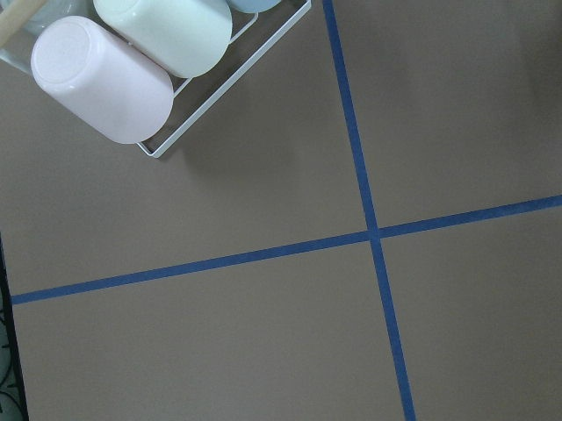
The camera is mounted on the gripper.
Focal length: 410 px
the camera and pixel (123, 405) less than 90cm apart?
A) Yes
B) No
A
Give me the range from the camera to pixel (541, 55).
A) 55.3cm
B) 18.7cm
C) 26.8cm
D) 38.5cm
D
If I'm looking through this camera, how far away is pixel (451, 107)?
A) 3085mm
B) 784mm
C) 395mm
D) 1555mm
C
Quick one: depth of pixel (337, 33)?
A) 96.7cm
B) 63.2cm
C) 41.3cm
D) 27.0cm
C
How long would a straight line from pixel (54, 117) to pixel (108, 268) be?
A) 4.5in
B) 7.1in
B
